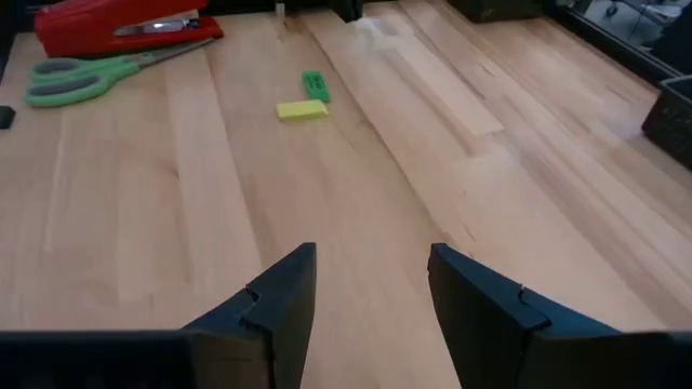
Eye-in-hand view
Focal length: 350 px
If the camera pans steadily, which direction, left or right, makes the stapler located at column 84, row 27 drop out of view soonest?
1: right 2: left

1

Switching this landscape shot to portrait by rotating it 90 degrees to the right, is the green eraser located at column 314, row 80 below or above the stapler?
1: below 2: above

1

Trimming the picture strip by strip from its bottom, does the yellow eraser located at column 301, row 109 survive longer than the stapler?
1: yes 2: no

2

